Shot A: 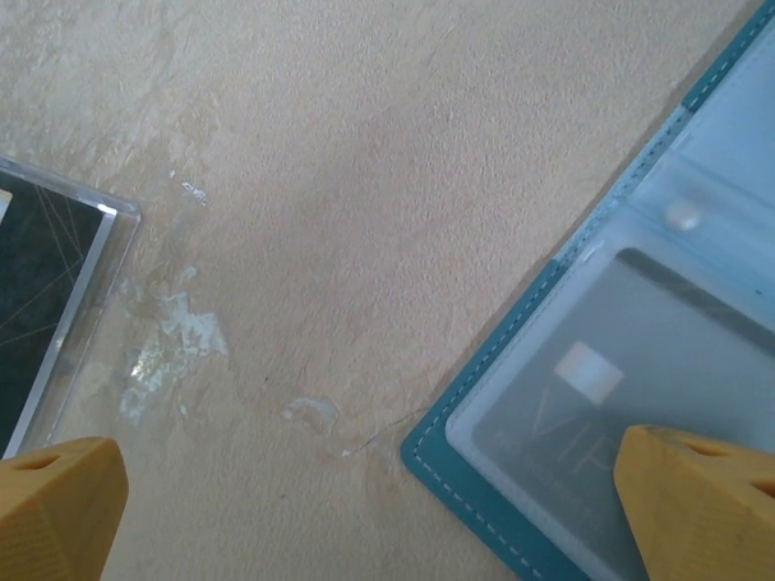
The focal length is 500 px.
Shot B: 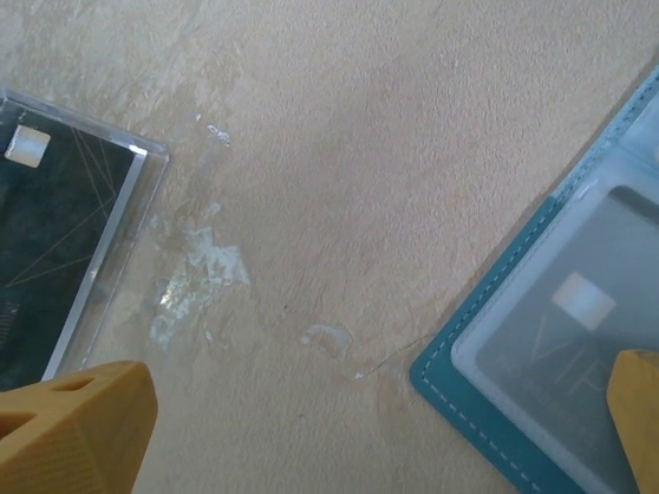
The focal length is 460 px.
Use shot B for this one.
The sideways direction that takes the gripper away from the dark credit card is left.
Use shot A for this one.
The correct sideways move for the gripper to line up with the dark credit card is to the right.
